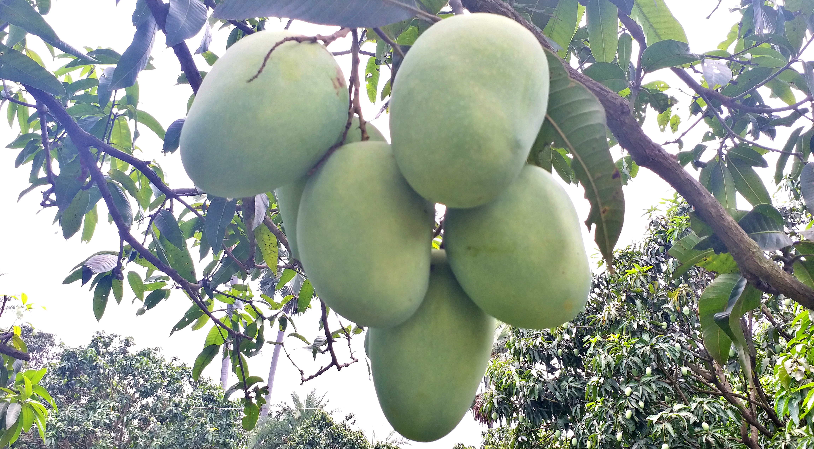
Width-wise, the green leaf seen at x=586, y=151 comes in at five centimetres.
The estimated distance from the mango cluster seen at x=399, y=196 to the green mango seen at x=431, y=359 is ten centimetres.
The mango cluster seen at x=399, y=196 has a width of twenty-three centimetres.
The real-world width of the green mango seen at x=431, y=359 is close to seven centimetres.
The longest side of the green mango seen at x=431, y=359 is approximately twelve centimetres.
